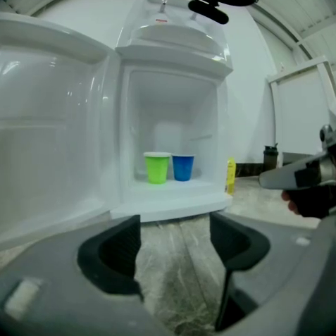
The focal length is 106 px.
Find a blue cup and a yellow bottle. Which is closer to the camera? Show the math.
Blue cup: pixel (183, 167), depth: about 27.8 cm
Yellow bottle: pixel (231, 176), depth: about 31.2 cm
Compare the depths: 27.8 < 31.2
Answer: blue cup
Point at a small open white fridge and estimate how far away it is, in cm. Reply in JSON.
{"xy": [174, 195], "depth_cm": 24.0}
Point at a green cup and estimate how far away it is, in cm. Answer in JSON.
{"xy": [157, 168], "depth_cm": 25.2}
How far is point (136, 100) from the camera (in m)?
0.288
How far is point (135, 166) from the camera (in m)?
0.328
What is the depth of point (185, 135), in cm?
38.5
